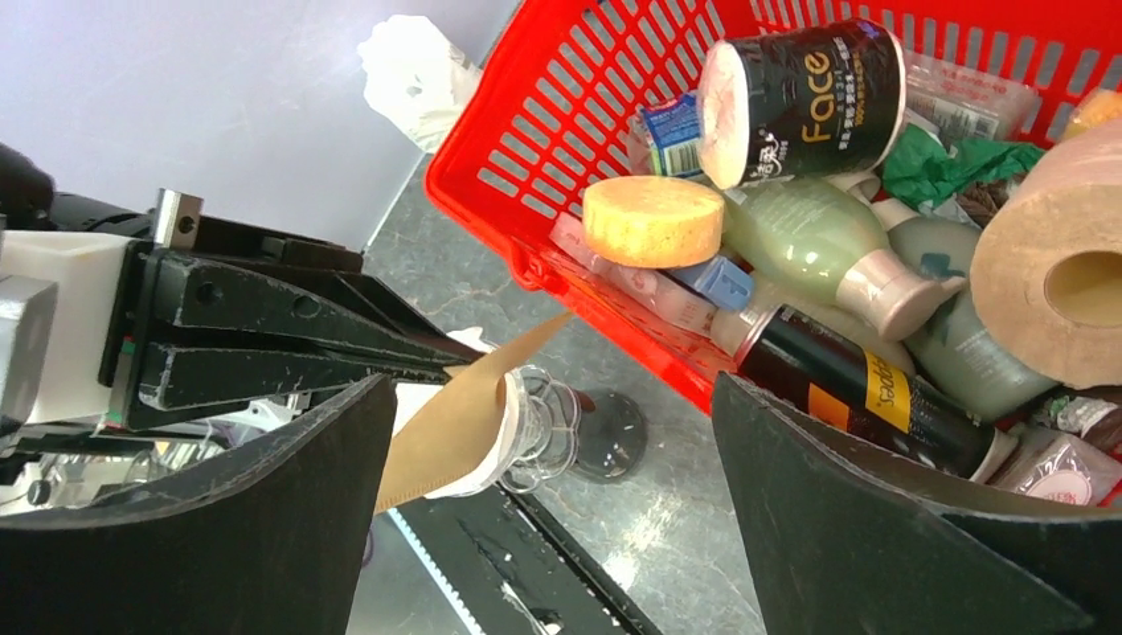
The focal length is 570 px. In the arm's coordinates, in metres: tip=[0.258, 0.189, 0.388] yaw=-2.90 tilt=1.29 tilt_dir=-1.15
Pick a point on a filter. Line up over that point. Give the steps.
Filter: pixel (449, 431)
Going straight down, the gripper lands at: (806, 478)
Gap right in the picture ≈ -0.076 m
Gap up in the picture ≈ 0.001 m
Picture right, in the arm's axes = (cos(yaw), sin(yaw)) = (cos(-2.90), sin(-2.90)) = (-0.971, -0.239)
Picture up, in the arm's axes = (-sin(yaw), cos(yaw)) = (0.239, -0.971)
Move = gap right * picture right + gap up * picture up = -0.076 * (-0.971, -0.239) + 0.001 * (0.239, -0.971) = (0.074, 0.017) m
Goal = tip + move = (0.258, 0.189) + (0.074, 0.017) = (0.332, 0.206) m
Length of the move = sqrt(0.074^2 + 0.017^2) = 0.076 m
Lined up to begin with (within 0.02 m)? 0.076 >= 0.02, so no
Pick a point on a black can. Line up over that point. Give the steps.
Black can: pixel (806, 99)
Going straight down, the gripper lands at: (806, 478)
Gap right in the picture ≈ 0.063 m
Gap up in the picture ≈ 0.213 m
Picture right, in the arm's axes = (cos(yaw), sin(yaw)) = (cos(-2.90), sin(-2.90)) = (-0.971, -0.239)
Picture up, in the arm's axes = (-sin(yaw), cos(yaw)) = (0.239, -0.971)
Move = gap right * picture right + gap up * picture up = 0.063 * (-0.971, -0.239) + 0.213 * (0.239, -0.971) = (-0.010, -0.222) m
Goal = tip + move = (0.258, 0.189) + (-0.010, -0.222) = (0.248, -0.033) m
Length of the move = sqrt((-0.010)^2 + (-0.222)^2) = 0.222 m
Lined up to begin with (within 0.02 m)? 0.222 >= 0.02, so no
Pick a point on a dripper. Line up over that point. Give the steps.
Dripper: pixel (569, 420)
Going straight down, the gripper lands at: (806, 478)
Gap right in the picture ≈ -0.139 m
Gap up in the picture ≈ 0.042 m
Picture right, in the arm's axes = (cos(yaw), sin(yaw)) = (cos(-2.90), sin(-2.90)) = (-0.971, -0.239)
Picture up, in the arm's axes = (-sin(yaw), cos(yaw)) = (0.239, -0.971)
Move = gap right * picture right + gap up * picture up = -0.139 * (-0.971, -0.239) + 0.042 * (0.239, -0.971) = (0.145, -0.008) m
Goal = tip + move = (0.258, 0.189) + (0.145, -0.008) = (0.403, 0.181) m
Length of the move = sqrt(0.145^2 + (-0.008)^2) = 0.145 m
Lined up to begin with (within 0.02 m)? 0.145 >= 0.02, so no
